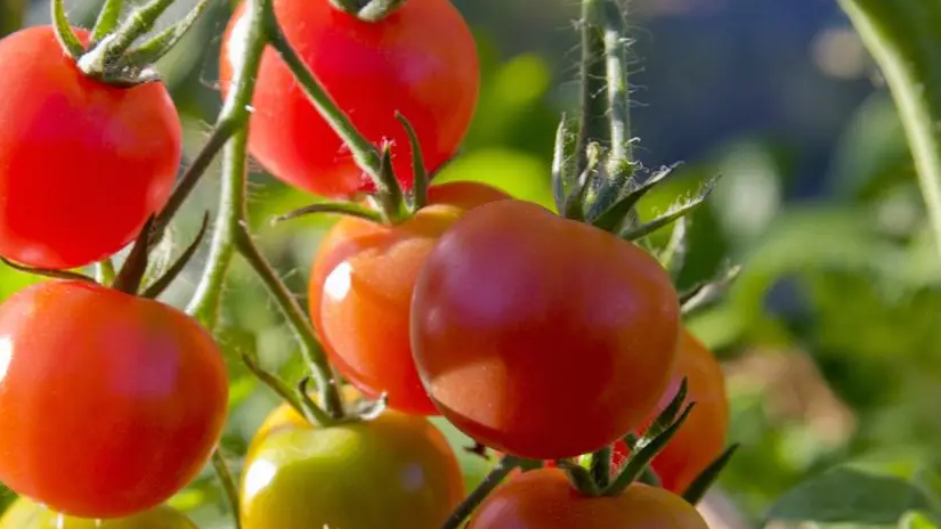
the tomato at (x=541, y=330) how wide
Tell me briefly. Answer: Probably around 3.3 centimeters.
Estimate how far from the lens the tomato at (x=541, y=330) is. Tell me briefly. Answer: Approximately 32.2 centimeters.
how far away is the shiny red tomato at (x=94, y=399) from the camera in this shot
Tell me briefly. Answer: 33.6 centimeters from the camera.
